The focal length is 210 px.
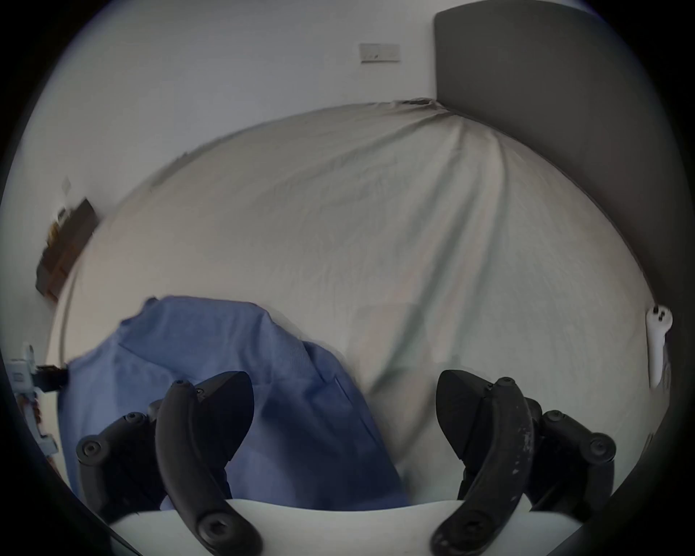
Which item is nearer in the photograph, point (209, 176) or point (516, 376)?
point (516, 376)

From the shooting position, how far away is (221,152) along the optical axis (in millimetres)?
436

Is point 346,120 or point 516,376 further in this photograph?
point 346,120

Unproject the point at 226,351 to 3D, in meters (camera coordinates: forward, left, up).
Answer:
(0.161, 0.112, -0.067)

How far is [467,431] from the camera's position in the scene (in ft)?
0.253

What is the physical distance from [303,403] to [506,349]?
14.9 centimetres

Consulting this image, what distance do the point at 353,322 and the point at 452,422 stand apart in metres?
0.091

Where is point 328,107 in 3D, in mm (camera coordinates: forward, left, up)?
(654, 78, 705)

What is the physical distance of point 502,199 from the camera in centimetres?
19.6

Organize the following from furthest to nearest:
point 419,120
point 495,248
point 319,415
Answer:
point 419,120, point 495,248, point 319,415

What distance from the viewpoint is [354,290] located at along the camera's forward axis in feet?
0.469

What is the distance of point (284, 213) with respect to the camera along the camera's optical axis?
205 mm

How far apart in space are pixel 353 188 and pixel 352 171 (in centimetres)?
4.4

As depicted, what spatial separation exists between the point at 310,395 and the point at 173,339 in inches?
6.46

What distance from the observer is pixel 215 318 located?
0.177 m

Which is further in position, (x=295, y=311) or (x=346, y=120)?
(x=346, y=120)

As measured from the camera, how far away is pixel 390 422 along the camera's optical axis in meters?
0.092

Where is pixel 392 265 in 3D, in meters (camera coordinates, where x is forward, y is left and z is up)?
(0.153, -0.034, 0.010)

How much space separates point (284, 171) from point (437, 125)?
0.409m

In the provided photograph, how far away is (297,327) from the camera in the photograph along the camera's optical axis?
5.13 inches

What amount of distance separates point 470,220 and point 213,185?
1.293ft

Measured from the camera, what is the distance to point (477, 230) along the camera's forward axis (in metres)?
0.168

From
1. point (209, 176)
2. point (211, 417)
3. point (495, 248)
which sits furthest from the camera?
point (209, 176)
